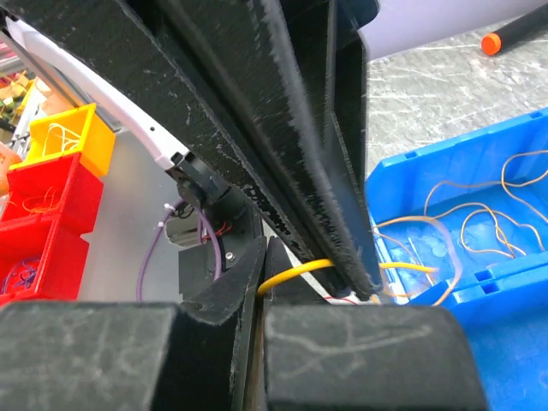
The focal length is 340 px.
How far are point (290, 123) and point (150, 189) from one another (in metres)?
0.553

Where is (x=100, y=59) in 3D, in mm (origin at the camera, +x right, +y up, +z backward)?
(-36, 29, -66)

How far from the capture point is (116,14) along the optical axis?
6.0 centimetres

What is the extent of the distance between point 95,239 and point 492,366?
0.562m

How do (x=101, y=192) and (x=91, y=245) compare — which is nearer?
(x=91, y=245)

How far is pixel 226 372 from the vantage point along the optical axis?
0.056 meters

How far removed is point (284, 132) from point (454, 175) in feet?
1.265

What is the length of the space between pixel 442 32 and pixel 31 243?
2.612 ft

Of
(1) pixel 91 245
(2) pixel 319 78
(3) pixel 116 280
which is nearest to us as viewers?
(2) pixel 319 78

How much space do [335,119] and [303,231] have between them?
3.8 cm

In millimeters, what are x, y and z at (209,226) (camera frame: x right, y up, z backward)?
(-99, -31, -471)

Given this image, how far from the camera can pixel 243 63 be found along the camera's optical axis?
2.47 inches

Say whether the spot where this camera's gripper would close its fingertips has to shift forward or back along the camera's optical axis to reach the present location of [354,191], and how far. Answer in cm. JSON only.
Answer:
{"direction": "back", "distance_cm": 5.7}

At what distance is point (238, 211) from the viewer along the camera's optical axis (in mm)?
479

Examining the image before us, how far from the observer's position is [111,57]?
0.214 ft

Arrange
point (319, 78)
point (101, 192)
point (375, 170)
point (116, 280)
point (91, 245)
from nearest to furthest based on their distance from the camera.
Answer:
point (319, 78)
point (375, 170)
point (116, 280)
point (91, 245)
point (101, 192)

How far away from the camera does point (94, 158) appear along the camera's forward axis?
1.931ft

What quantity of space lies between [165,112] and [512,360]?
403 mm

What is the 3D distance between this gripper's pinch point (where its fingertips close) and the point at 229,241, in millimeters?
333

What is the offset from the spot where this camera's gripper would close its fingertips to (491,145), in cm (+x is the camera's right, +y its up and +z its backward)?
(23.6, 8.3, -21.5)

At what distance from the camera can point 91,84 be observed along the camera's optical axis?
0.339m

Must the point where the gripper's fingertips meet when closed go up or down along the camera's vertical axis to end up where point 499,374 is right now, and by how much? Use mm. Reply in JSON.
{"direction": "down", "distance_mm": 149}

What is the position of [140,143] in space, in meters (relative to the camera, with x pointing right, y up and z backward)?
(-0.269, 0.116, -0.645)

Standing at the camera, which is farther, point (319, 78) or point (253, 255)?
point (253, 255)

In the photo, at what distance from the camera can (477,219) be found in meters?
0.414

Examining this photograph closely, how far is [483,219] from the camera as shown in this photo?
16.24 inches

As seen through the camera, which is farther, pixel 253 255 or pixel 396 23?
pixel 396 23
